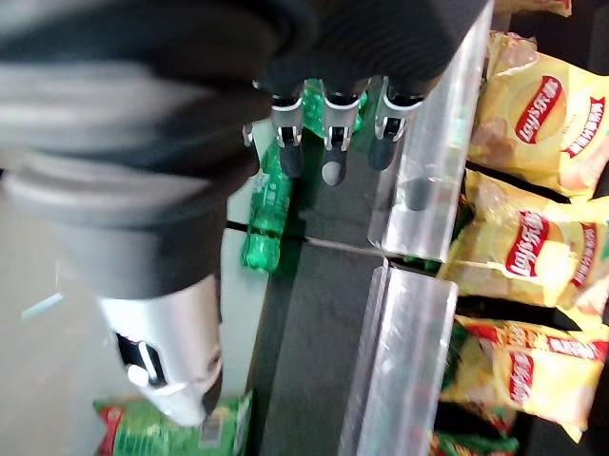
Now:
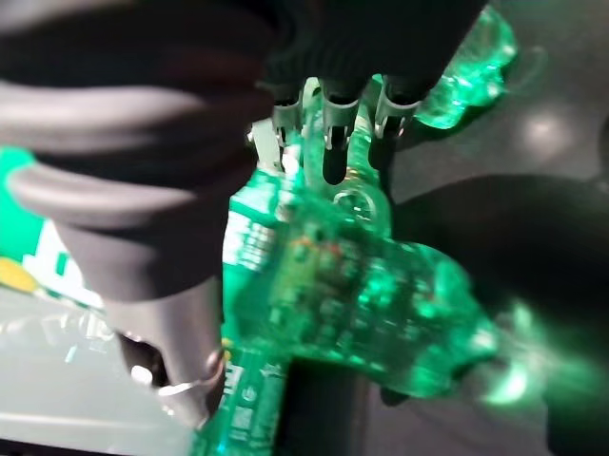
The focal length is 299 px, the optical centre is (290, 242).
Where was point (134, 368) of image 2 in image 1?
on the gripper
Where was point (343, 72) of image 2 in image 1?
on the gripper
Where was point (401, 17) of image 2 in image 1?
on the gripper
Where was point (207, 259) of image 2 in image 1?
on the gripper
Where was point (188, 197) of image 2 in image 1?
on the gripper
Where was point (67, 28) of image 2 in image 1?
on the gripper
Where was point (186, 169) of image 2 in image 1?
on the gripper
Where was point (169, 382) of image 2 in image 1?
on the gripper
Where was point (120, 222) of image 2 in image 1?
on the gripper
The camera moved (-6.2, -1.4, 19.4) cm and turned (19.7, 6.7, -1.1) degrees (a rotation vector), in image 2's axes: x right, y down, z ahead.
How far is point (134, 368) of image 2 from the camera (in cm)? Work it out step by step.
Match in image 1: it moves with the camera, so can't triangulate
Estimated depth ≈ 7.8 cm
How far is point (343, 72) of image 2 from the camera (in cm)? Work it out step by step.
Match in image 1: it moves with the camera, so can't triangulate
Estimated depth ≈ 8.2 cm
